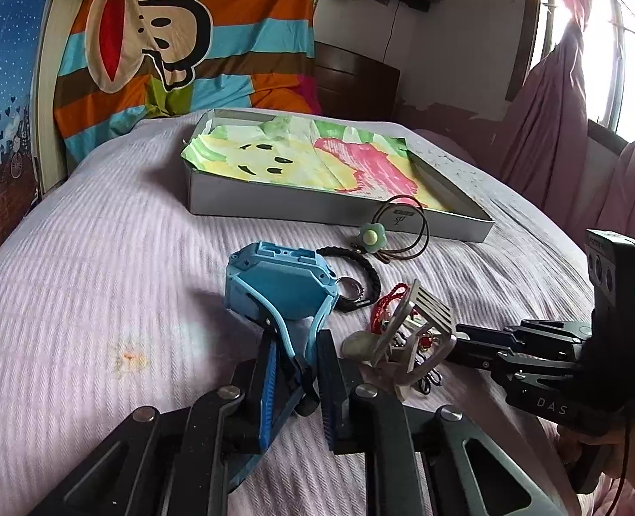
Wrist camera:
### Of the two, point <198, 212> and point <54, 267>, which one is farther back?
Point <198, 212>.

### What's the camera depth reading for point <72, 334>?
0.074m.

### From where the camera is, is point <313, 82> the more distant one compared to point <495, 70>?
Yes.

### Is point <386, 75> farther from the camera than point <285, 236>, or is it the other way around?
Point <386, 75>.

### how far away is point <198, 212> from point <386, 75>
1.854m.

